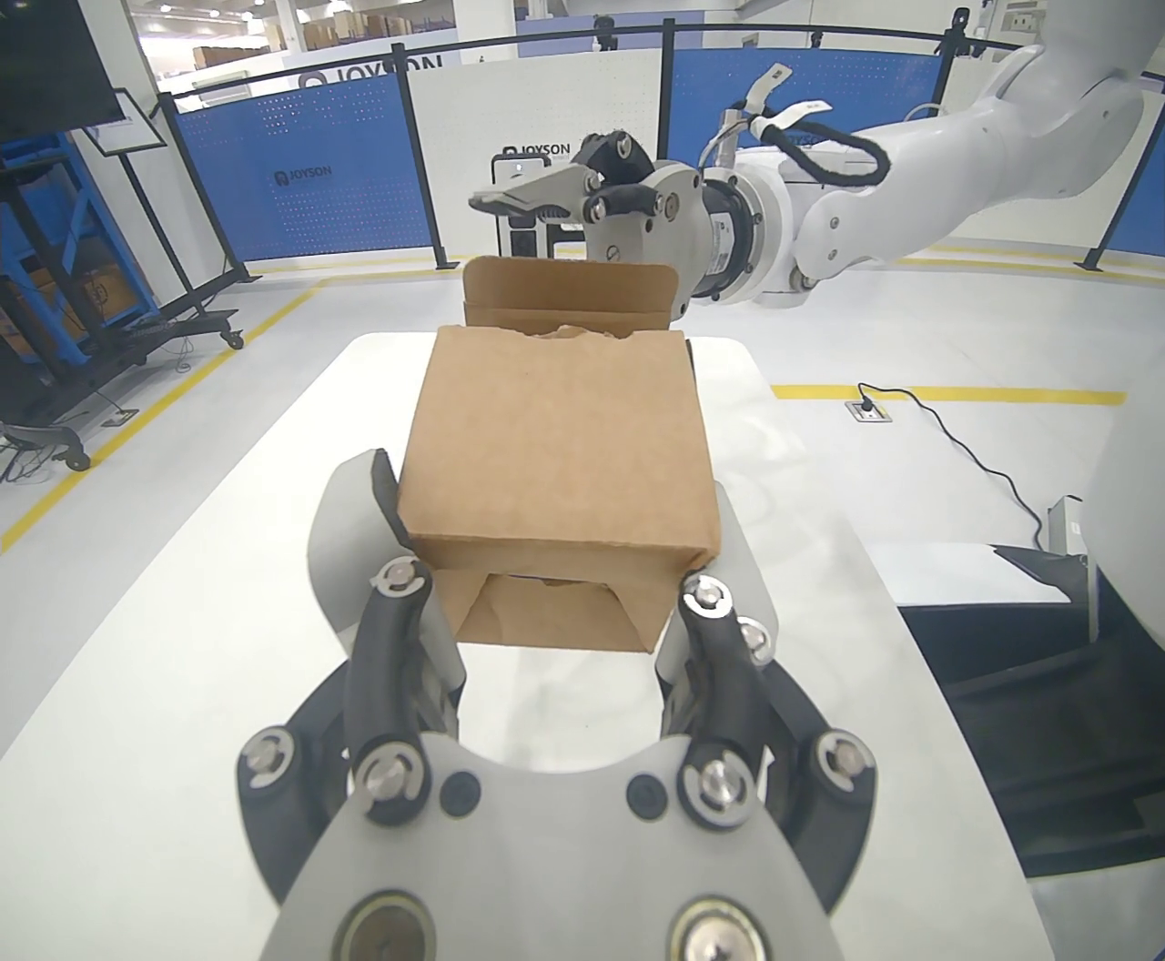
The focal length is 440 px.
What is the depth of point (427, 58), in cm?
228.0
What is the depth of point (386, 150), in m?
2.480
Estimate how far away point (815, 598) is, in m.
0.319
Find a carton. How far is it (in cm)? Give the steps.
Position in the image: (555, 429)
Endpoints: (408, 447), (709, 461)
Span in the image = √((709 − 408)² + (461 − 447)²) = 301 px
Physical span ≈ 7.7 cm
Distance = focal length × physical span ÷ span in the image = 440 × 7.7 ÷ 301 = 11.3 cm
